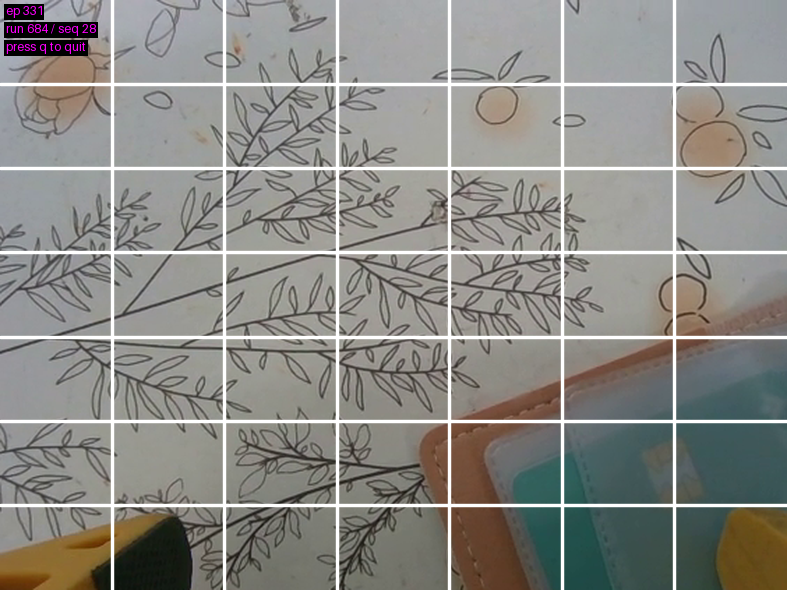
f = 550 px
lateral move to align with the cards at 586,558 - right by 2.3cm
